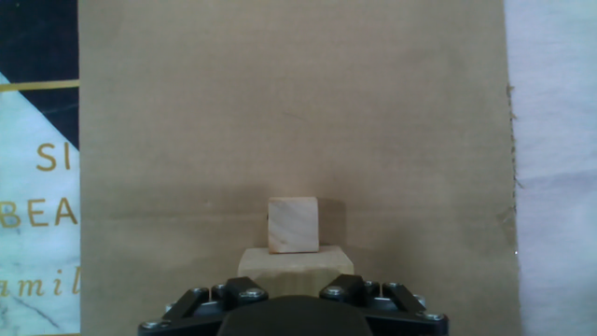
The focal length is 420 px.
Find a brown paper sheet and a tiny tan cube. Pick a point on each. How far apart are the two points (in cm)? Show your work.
Brown paper sheet: pixel (279, 111), depth ≈ 28.2 cm
Tiny tan cube: pixel (294, 225), depth ≈ 21.2 cm
Offset across the image ≈ 6.7 cm
Depth offset = 28.2 - 21.2 = 7.0 cm
Straight-line distance = sqrt(offset across the image^2 + depth offset^2) = sqrt(6.7^2 + 7.0^2) = 9.7 cm
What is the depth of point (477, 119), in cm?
28.6
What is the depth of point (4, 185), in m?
0.28
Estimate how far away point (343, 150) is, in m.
0.28
